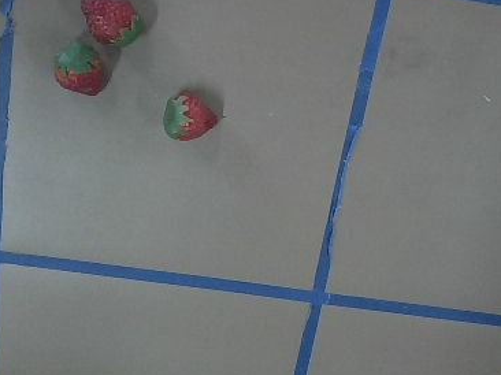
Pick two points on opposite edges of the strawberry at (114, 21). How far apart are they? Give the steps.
Real size ~ 3.3 cm
Opposite edges: (86, 21), (141, 21)
Size in pixels = 141 - 86 = 55 px
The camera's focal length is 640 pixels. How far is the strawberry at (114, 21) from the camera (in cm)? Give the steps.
Depth = focal length * real size / size in pixels = 640 * 3.3 / 55 = 38.4 cm
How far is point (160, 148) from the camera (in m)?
0.446
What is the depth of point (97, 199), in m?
0.454
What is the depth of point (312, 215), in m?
0.464
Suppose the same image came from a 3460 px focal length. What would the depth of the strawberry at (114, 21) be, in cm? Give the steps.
Depth = focal length * real size / size in pixels = 3460 * 3.3 / 55 = 207.6 cm
